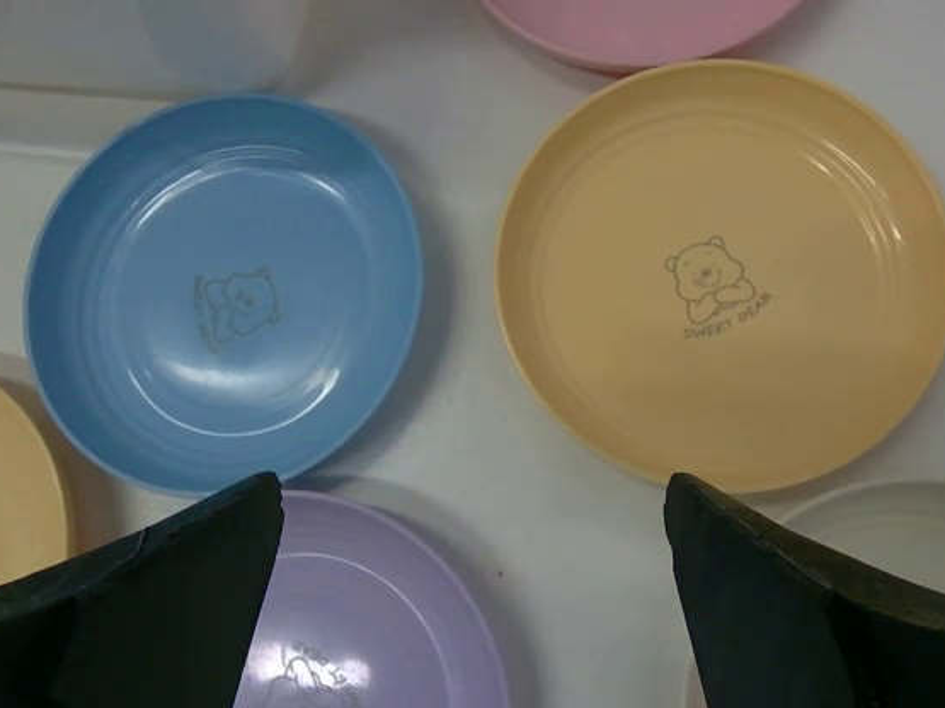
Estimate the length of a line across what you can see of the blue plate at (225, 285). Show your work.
Real size ≈ 19.7 cm
Edges: (27, 329), (422, 255)
Apparent size = √((422 − 27)² + (329 − 255)²) = 402 px
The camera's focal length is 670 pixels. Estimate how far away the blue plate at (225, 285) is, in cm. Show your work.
Distance from the camera = focal length × real size / apparent size = 670 × 19.7 / 402 = 32.8 cm
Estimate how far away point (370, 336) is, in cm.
32.0
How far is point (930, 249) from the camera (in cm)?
28.9
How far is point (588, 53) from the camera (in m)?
0.337
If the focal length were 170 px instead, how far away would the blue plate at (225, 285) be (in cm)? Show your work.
Distance from the camera = focal length × real size / apparent size = 170 × 19.7 / 402 = 8.3 cm
